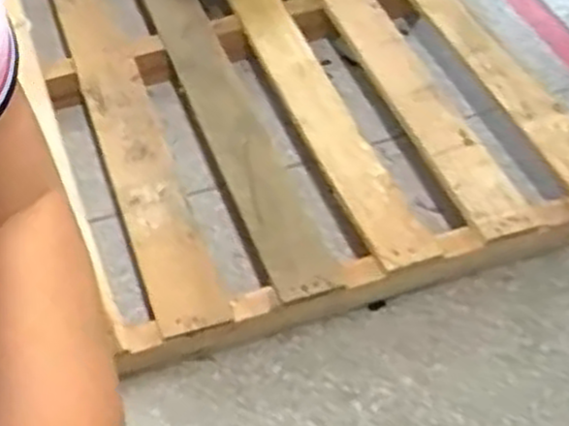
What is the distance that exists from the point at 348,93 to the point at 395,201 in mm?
306

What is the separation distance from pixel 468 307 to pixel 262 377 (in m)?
0.302

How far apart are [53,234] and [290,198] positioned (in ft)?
2.730

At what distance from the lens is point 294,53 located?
1.293 metres

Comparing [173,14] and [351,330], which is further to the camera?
[173,14]

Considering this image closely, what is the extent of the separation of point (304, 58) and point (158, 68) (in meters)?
0.253

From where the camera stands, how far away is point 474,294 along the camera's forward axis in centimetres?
120.9

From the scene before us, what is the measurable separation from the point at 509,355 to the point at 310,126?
399 millimetres

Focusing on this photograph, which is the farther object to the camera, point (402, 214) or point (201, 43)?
point (201, 43)

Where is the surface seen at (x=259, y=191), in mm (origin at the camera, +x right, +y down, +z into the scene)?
(-39, -32, 1108)

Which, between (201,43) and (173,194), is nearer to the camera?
(173,194)

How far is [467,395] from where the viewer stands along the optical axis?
1.146 m

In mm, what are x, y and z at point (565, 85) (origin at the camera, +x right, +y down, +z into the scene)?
(454, -227, 1476)

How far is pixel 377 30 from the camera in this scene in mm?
1308

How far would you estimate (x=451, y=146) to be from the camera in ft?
3.980

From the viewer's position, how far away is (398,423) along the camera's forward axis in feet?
3.653

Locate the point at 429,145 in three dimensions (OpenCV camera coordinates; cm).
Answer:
(19.6, -10.3, 121.2)

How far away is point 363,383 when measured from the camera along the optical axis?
112.7cm

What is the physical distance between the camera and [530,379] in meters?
1.172

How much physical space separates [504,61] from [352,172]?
1.105 ft

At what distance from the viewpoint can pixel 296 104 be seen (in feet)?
4.116
